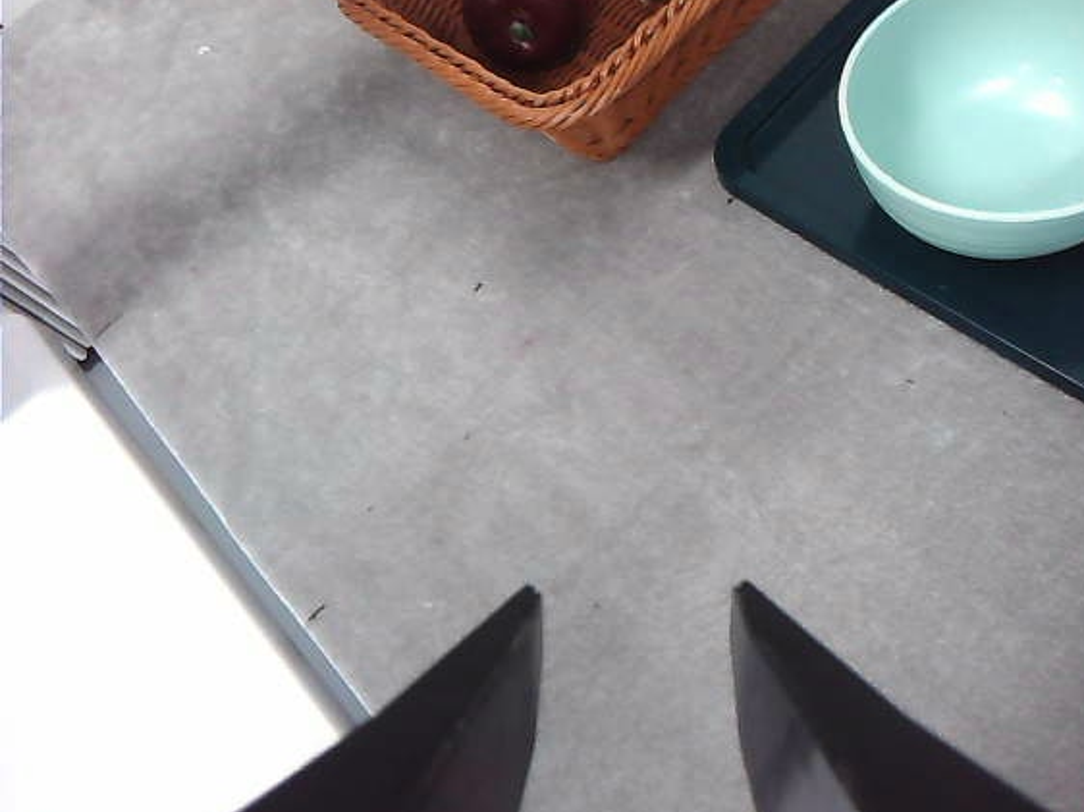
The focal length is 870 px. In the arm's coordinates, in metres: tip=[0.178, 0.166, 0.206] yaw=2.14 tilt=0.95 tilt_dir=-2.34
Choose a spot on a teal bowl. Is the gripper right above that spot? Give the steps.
Teal bowl: at (1027, 95)
Spot straight below the gripper: (807, 789)
Offset right in the picture ≈ 0.116 m
Offset up in the picture ≈ 0.258 m
Picture right, in the arm's axes = (cos(yaw), sin(yaw)) = (cos(2.14), sin(2.14)) = (-0.539, 0.842)
Picture up, in the arm's axes = (-sin(yaw), cos(yaw)) = (-0.842, -0.539)
Move = offset right · picture right + offset up · picture up = 0.116 · (-0.539, 0.842) + 0.258 · (-0.842, -0.539) = (-0.280, -0.041) m
New position = tip + move = (0.178, 0.166) + (-0.280, -0.041) = (-0.102, 0.125) m
Length of the move = √((-0.280)² + (-0.041)²) = 0.283 m
Lined up (within 0.02 m)? 0.283 ≥ 0.02, so no
